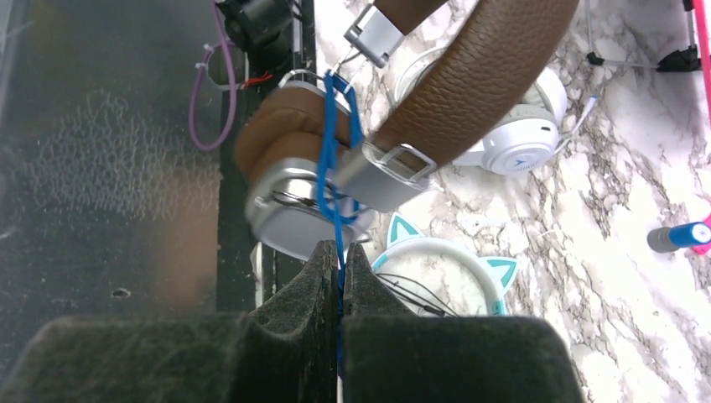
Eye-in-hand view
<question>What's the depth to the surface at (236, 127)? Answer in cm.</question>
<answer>54.7</answer>
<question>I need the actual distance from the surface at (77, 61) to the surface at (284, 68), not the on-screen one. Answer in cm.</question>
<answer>35.4</answer>
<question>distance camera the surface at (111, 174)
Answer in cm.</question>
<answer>54.0</answer>
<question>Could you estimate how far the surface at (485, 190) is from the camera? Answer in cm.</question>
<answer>50.6</answer>
